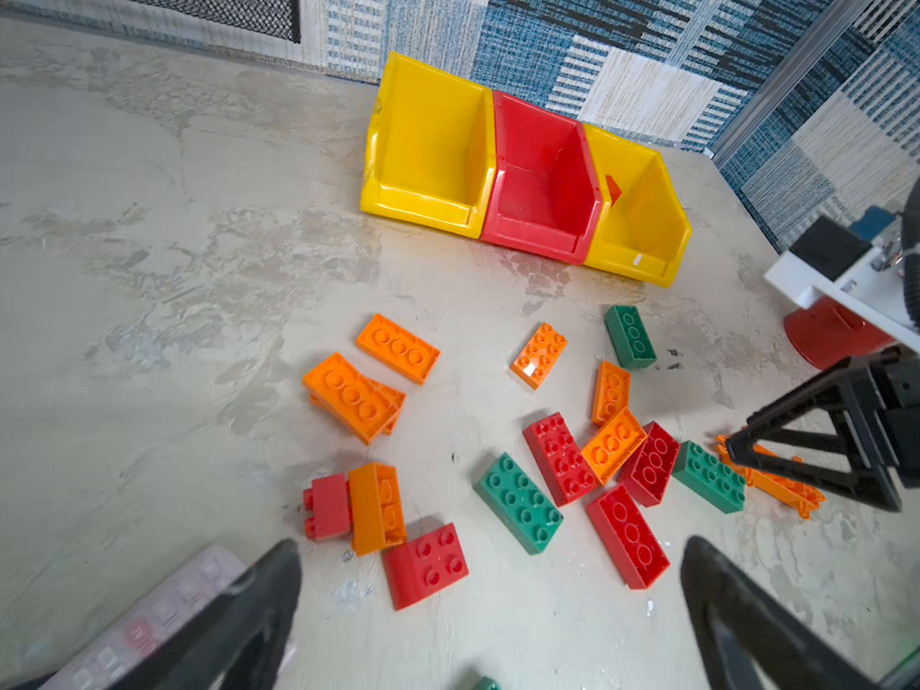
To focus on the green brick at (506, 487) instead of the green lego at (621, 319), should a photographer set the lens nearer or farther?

nearer

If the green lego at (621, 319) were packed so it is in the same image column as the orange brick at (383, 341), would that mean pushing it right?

no

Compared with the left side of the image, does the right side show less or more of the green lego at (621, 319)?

more

